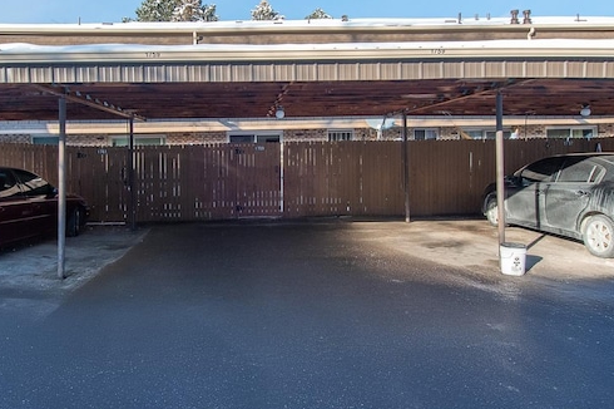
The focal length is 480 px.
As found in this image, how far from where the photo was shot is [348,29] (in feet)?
46.3

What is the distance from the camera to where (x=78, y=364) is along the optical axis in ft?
12.2

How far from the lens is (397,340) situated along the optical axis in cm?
426

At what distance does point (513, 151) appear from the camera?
1323cm

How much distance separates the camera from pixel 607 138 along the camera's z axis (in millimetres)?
13838

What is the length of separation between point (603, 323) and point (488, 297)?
44.0 inches

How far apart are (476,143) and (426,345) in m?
9.97

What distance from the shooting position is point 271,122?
15806 mm

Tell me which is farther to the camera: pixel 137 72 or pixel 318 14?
pixel 318 14

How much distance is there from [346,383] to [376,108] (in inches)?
332

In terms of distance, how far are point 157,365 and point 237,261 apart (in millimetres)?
3767

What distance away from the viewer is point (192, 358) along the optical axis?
3832mm

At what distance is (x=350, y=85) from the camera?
24.4 ft

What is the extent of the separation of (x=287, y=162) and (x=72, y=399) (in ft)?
32.1

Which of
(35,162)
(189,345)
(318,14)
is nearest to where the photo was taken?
(189,345)

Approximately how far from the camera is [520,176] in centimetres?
992

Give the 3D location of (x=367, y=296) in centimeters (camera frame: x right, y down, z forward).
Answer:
(70, 106, 557)

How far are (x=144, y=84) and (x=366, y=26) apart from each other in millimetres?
9261

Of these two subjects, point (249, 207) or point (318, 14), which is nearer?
point (249, 207)

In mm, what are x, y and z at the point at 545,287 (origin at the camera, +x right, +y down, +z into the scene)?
(2886, 1006, 5960)

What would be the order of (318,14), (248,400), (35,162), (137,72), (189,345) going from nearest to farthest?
(248,400)
(189,345)
(137,72)
(35,162)
(318,14)

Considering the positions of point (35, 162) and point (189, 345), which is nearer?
point (189, 345)

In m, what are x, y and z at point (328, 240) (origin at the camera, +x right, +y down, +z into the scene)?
(0.42, 0.69, 9.30)
